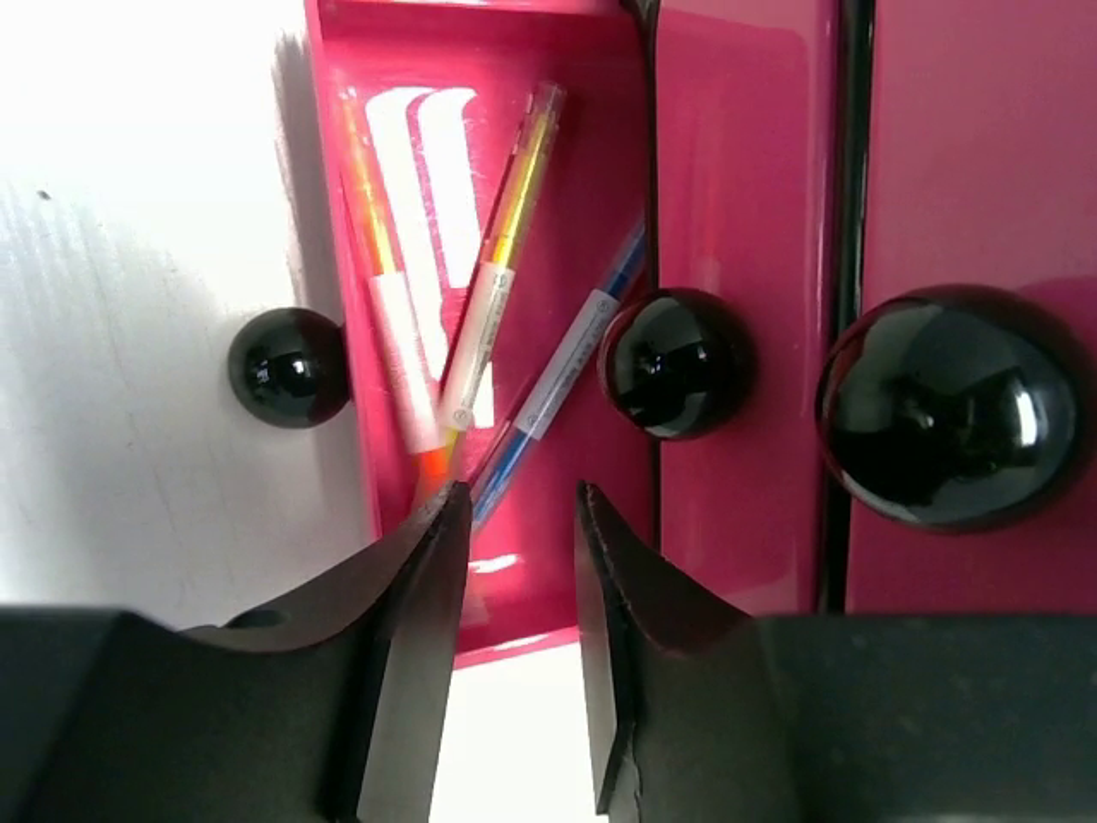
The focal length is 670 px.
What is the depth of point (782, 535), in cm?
12.9
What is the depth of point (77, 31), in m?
0.158
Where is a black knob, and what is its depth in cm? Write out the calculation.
Position in the image: (953, 407)
Opposite edges: (953, 287), (953, 528)
Span in pixels = 528 - 287 = 241 px
Real span: about 2.9 cm
Distance = focal length * real span / span in pixels = 670 * 2.9 / 241 = 8.1 cm
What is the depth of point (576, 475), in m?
0.213
